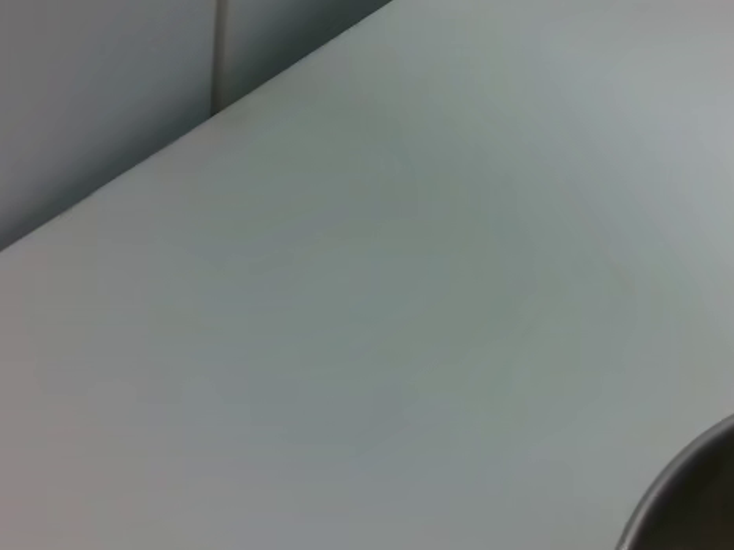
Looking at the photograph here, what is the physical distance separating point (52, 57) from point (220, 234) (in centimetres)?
9.0

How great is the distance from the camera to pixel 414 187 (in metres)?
0.404

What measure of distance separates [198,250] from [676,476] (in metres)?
0.200

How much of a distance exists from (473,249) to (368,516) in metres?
0.128

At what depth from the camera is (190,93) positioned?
1.378 ft

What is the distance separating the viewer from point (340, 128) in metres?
0.422

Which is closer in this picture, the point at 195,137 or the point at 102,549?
the point at 102,549

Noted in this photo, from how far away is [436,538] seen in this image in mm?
300

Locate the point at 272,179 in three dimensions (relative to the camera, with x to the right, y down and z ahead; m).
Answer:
(-0.039, -0.039, 0.394)

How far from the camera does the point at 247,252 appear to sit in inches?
14.39

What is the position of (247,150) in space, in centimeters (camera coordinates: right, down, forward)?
(-5.1, -5.3, 40.3)

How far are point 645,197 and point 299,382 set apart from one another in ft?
0.609

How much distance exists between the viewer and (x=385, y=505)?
0.305 metres

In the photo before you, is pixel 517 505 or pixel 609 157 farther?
pixel 609 157

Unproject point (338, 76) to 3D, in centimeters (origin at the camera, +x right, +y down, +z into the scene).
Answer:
(-1.3, -9.3, 44.8)

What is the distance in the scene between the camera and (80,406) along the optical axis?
1.019ft

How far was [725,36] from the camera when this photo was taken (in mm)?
518

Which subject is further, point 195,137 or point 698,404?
point 195,137

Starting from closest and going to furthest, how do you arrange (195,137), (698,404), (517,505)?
(517,505) < (698,404) < (195,137)

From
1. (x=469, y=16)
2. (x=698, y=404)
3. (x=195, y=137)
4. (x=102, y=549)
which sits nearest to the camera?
(x=102, y=549)

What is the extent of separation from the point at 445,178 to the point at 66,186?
0.156m

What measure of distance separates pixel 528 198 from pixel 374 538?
174 mm

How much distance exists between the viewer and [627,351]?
0.363 m
